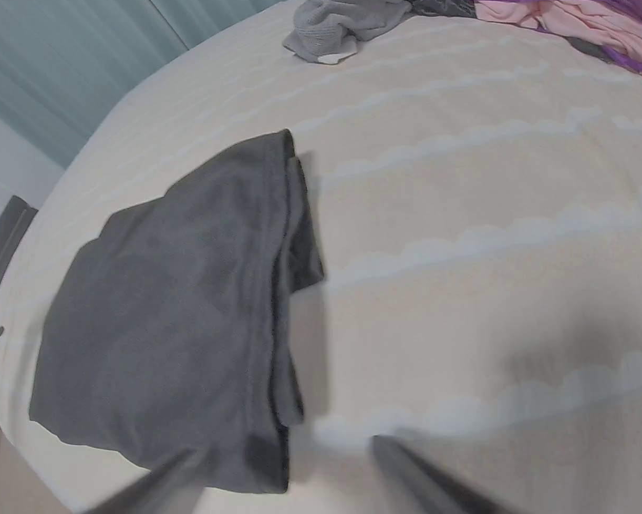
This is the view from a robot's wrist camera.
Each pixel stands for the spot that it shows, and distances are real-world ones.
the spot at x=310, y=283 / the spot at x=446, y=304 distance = 6.8 centimeters
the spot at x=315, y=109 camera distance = 24.2 centimeters
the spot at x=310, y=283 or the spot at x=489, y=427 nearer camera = The spot at x=489, y=427
